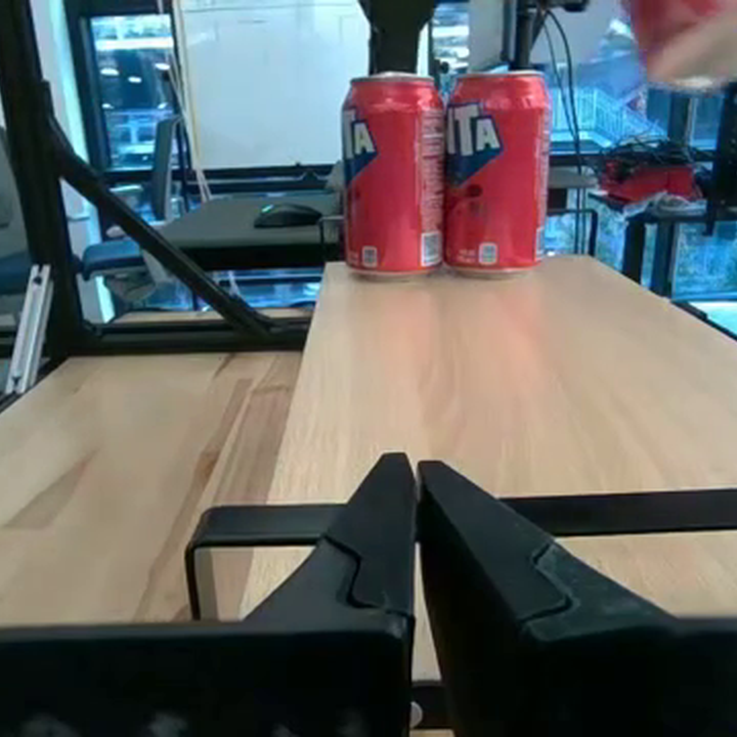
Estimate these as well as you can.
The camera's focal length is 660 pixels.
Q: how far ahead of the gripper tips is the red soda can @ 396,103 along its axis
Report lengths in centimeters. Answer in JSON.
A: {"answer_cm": 31.9}
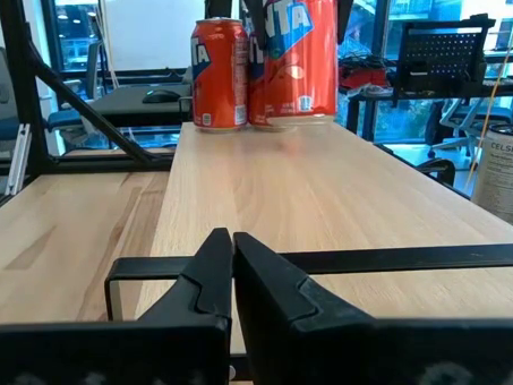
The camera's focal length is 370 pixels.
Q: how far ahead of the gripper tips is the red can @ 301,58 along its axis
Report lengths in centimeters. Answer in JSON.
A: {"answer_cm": 23.5}
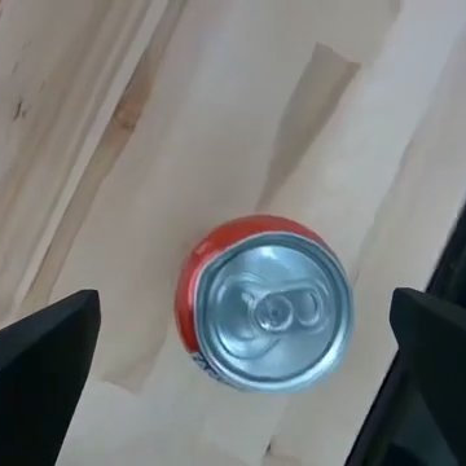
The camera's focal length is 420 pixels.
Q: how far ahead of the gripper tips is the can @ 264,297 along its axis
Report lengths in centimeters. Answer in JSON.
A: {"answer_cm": 2.7}
